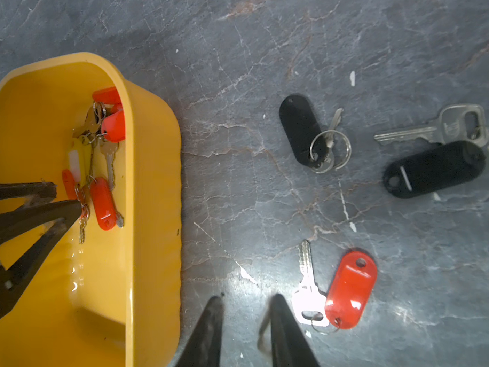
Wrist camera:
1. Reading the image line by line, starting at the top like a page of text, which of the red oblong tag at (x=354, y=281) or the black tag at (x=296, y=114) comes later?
the red oblong tag
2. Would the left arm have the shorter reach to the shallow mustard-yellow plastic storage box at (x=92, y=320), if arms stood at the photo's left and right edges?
yes
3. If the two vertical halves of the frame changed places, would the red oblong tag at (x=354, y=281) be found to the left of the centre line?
yes
